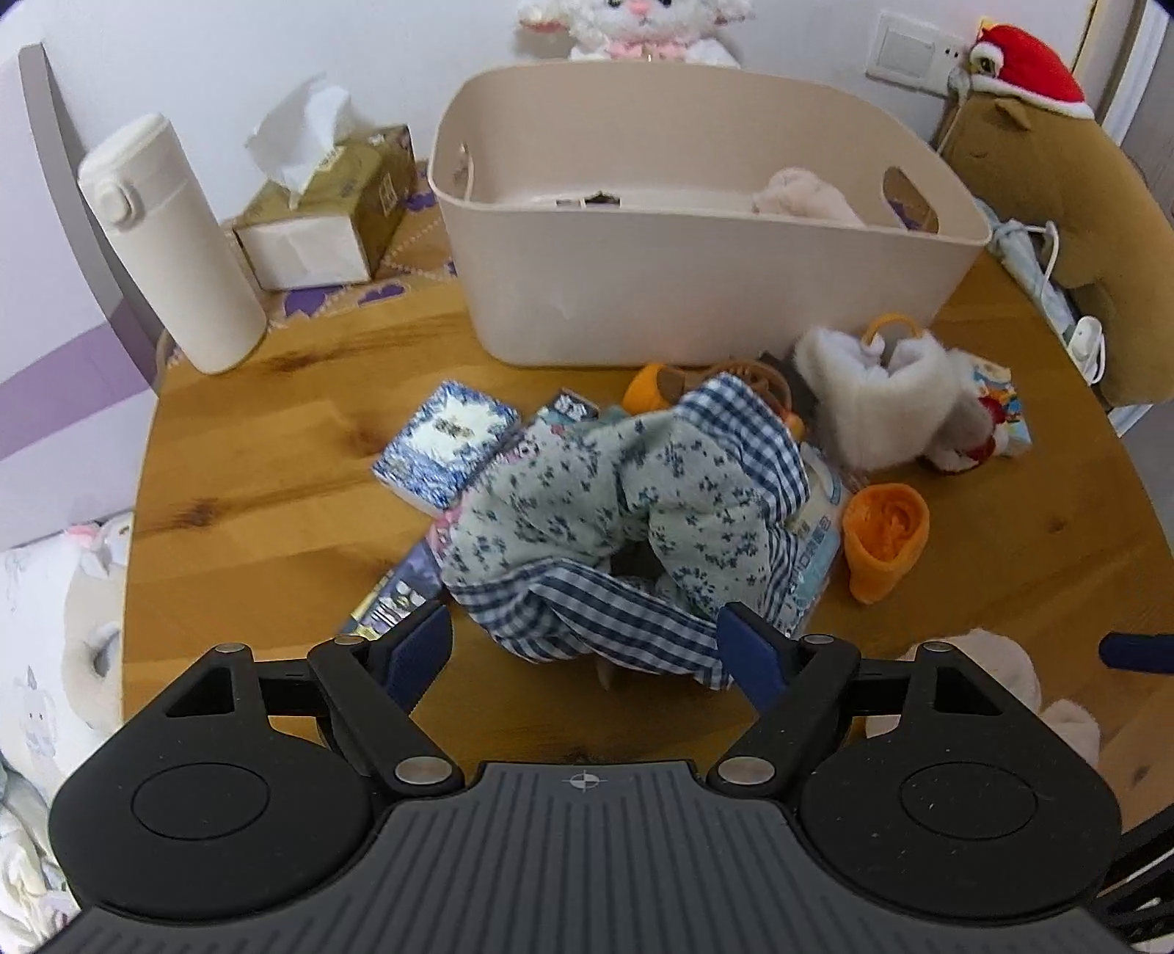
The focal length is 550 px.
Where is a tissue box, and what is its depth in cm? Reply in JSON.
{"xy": [331, 213], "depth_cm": 28.9}
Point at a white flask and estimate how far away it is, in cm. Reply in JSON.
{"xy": [169, 243], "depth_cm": 21.5}
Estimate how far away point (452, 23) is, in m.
0.31
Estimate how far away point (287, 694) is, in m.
0.08
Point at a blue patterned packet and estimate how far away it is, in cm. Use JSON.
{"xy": [448, 441], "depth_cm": 25.5}
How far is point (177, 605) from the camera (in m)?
0.23
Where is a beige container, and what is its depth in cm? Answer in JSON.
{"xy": [698, 294], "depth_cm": 23.7}
